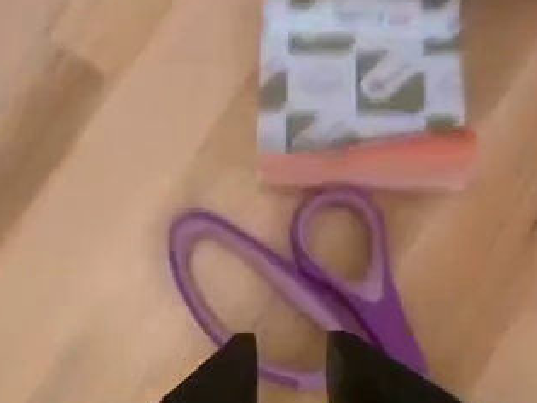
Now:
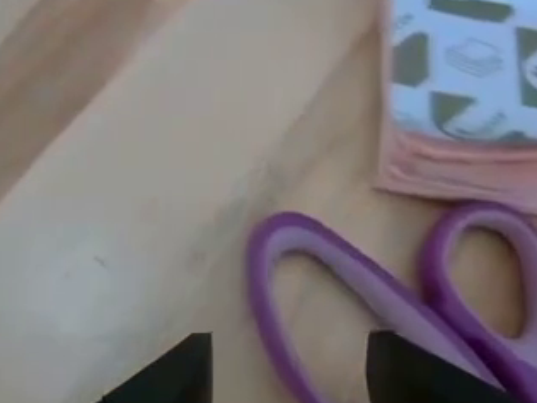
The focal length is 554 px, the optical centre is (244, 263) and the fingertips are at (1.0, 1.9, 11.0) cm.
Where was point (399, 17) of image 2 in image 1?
[267, 61]
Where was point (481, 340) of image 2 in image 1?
[328, 284]
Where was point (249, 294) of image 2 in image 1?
[171, 268]
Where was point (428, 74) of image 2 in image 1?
[287, 101]
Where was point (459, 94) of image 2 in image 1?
[307, 114]
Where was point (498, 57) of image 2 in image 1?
[341, 78]
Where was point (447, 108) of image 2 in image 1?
[297, 126]
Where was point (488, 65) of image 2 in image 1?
[332, 86]
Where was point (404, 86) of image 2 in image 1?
[269, 114]
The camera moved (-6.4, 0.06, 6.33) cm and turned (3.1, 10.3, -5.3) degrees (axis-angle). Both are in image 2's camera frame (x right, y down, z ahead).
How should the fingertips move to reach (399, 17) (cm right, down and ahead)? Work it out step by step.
In image 1: (267, 61)
Lens distortion: small
Corrected for the turn = (267, 61) rotated by (-3.1, -10.3, 5.3) degrees = (185, 92)
Shift in x = 185 - 399 = -214 px
Pixels from centre = 185 - 244 = -59 px
Depth = (focal length * move right - pixels from centre * move ahead) / shift = (554 * (-6.4) - (-59) * 6.33) / (-214) = (-3545.6 - (-373.47)) / (-214) = -3172.13 / (-214) = 14.8 cm
Right of the camera = (x - centre x) * depth / focal length = (399 - 244) * 14.8 / 554 = 4.1 cm
Down from the camera = (y - centre y) * depth / focal length = (17 - 263) * 14.8 / 554 = -6.6 cm
Offset = (right, down, depth) - fingertips = (4.1, -6.6, 14.8) - (1.0, 1.9, 11.0) = (3.1, -8.5, 3.8) cm
Between the fingers? no
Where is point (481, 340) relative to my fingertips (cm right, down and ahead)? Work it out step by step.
In image 1: (328, 284)
Lens distortion: small
Corrected for the turn = (328, 284) rotated by (-3.1, -10.3, 5.3) degrees = (224, 317)
Shift in x = 224 - 481 = -257 px
Pixels from centre = 224 - 244 = -20 px
Depth = (focal length * move right - pixels from centre * move ahead) / shift = (554 * (-6.4) - (-20) * 6.33) / (-257) = (-3545.6 - (-126.6)) / (-257) = -3419 / (-257) = 13.3 cm
Right of the camera = (x - centre x) * depth / focal length = (481 - 244) * 13.3 / 554 = 5.7 cm
Down from the camera = (y - centre y) * depth / focal length = (340 - 263) * 13.3 / 554 = 1.8 cm
Offset = (right, down, depth) - fingertips = (5.7, 1.8, 13.3) - (1.0, 1.9, 11.0) = (4.7, -0.1, 2.3) cm
Between the fingers? no
